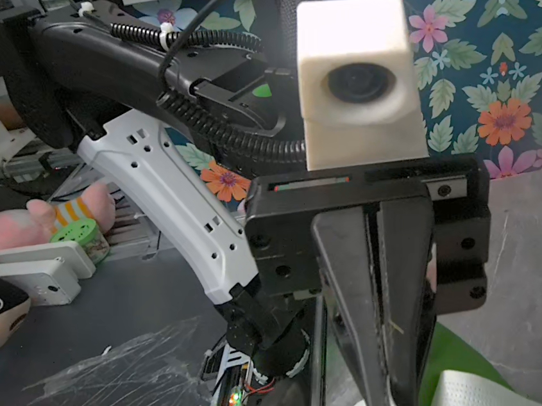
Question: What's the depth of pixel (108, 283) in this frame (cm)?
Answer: 85.1 centimetres.

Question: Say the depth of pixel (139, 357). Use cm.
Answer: 69.9 centimetres.

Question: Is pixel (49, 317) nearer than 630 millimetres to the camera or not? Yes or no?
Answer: No.

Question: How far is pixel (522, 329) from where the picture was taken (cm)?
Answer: 49.6 centimetres.

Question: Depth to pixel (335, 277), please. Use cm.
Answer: 15.2 centimetres.

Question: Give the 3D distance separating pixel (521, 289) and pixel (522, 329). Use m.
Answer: 0.060 metres.

